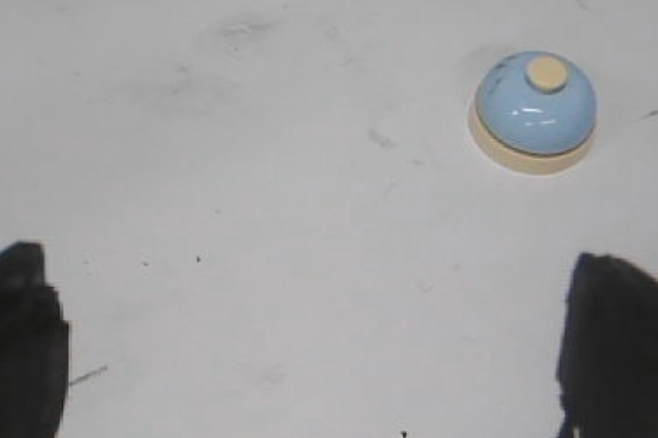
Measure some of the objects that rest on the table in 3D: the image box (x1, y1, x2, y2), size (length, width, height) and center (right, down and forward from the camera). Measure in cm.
1. blue dome button: [470, 51, 596, 174], [5.5, 4.3, 4.2], [10.0, -5.0, 42.3] cm

